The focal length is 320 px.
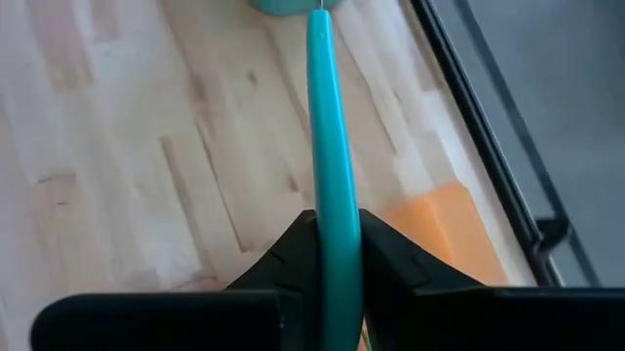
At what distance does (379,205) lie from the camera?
0.408 m

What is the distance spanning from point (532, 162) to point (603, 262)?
0.576 meters

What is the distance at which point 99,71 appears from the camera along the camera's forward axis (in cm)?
35.7

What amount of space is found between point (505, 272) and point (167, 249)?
0.433 m

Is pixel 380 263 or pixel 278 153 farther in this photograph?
pixel 278 153

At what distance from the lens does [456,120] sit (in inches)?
18.32

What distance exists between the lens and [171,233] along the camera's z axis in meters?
0.342

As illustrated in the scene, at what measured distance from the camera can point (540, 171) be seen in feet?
5.122

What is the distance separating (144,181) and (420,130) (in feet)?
1.174

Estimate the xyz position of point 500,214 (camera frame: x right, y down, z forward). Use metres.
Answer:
(0.270, 0.058, 0.450)

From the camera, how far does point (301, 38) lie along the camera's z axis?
431mm

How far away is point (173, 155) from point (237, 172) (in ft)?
0.242

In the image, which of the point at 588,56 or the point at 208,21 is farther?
the point at 588,56

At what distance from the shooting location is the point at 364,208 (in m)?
0.403

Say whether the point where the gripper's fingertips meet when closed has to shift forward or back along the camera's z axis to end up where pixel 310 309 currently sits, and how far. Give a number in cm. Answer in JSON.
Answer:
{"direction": "back", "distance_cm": 4.4}

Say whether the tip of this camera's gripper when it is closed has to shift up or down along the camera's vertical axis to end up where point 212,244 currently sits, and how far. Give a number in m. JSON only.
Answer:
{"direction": "down", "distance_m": 0.060}

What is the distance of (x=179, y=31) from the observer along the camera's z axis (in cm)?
39.1

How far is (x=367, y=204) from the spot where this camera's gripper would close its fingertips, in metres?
0.302

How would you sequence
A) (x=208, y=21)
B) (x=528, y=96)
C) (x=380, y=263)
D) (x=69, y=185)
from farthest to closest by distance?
1. (x=528, y=96)
2. (x=208, y=21)
3. (x=69, y=185)
4. (x=380, y=263)

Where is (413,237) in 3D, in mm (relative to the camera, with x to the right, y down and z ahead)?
(133, 83, 410)

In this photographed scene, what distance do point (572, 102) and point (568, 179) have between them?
0.454m

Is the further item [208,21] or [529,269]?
[529,269]

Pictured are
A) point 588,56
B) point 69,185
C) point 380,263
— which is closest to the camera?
point 380,263

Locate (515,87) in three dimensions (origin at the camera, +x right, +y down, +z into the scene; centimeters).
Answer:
(106.5, -44.9, 164.5)

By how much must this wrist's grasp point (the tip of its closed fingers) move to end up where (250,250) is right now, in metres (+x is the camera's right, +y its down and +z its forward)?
(-0.079, 0.068, 0.250)

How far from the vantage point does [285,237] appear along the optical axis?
83mm

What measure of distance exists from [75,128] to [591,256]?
2034mm
